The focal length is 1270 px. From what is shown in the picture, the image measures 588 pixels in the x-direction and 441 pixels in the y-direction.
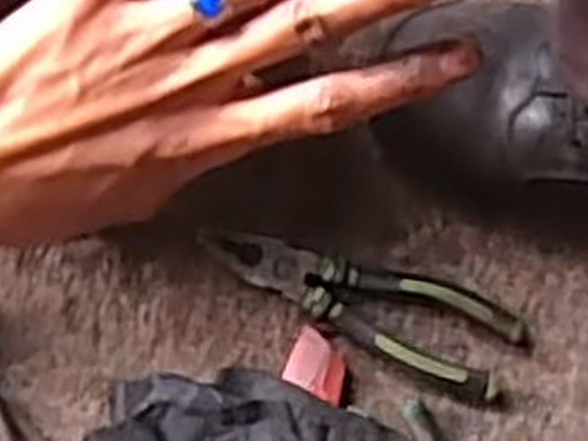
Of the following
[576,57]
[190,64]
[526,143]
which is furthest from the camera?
[526,143]

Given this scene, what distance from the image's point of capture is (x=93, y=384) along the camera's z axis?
66.6 cm

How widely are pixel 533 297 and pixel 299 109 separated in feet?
1.126

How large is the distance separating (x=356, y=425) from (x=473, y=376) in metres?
0.072

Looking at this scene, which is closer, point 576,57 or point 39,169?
point 39,169

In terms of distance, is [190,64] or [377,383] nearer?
[190,64]

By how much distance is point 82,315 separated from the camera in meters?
0.675

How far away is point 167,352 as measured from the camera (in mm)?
675

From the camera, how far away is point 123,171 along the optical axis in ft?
1.314

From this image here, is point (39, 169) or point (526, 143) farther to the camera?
point (526, 143)

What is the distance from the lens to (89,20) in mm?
386

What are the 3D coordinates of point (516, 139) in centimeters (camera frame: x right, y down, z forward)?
(11.1, -4.1, 65.5)

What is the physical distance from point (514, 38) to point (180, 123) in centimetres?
32.0

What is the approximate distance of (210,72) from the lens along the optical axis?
1.278 ft

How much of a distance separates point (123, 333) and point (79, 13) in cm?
31.6

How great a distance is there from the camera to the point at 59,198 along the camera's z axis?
1.311 feet

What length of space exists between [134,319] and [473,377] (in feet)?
0.598

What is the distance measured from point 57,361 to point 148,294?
0.060m

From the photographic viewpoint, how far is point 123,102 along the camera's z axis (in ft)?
1.276

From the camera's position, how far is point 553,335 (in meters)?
0.697

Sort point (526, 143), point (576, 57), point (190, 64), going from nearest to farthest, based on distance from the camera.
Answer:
1. point (190, 64)
2. point (576, 57)
3. point (526, 143)

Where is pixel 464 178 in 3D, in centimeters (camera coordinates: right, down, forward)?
(8.9, -2.2, 68.3)

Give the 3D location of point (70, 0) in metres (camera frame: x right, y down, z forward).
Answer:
(-0.069, -0.067, 0.386)
